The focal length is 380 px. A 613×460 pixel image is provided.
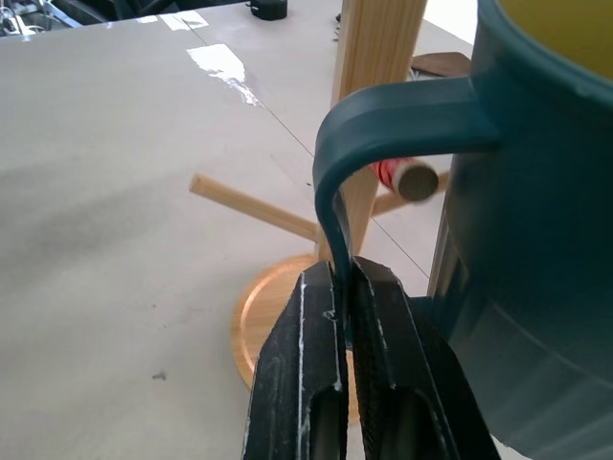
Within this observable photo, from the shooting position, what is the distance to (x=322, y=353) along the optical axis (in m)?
0.06

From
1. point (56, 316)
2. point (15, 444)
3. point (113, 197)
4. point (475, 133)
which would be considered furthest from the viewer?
point (113, 197)

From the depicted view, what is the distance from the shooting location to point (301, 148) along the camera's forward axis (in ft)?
1.31

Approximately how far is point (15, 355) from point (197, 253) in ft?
0.45

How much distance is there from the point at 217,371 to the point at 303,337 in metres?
0.20

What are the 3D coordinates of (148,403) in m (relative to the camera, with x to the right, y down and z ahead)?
(-0.094, 0.108, 0.231)

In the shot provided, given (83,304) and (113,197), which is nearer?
(83,304)

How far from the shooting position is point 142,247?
0.31 meters

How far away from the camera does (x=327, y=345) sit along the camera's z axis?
6.4 cm

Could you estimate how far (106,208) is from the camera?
1.090ft

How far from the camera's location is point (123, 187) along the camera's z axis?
349mm

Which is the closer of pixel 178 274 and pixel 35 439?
pixel 35 439

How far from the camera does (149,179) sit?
35.6cm

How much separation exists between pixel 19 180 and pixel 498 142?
16.34 inches

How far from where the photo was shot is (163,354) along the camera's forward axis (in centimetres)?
25.2

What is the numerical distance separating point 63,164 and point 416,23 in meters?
0.36

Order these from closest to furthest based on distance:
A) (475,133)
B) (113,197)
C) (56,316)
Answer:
(475,133)
(56,316)
(113,197)

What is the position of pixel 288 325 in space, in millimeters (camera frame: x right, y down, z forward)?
(-2, 17, 69)

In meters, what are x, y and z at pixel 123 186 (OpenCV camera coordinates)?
(-0.166, -0.040, 0.350)

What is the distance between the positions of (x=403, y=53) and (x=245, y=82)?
39.0 centimetres

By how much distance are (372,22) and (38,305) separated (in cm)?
28.6

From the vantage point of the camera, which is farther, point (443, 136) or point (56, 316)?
point (56, 316)

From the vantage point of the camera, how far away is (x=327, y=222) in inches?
2.99
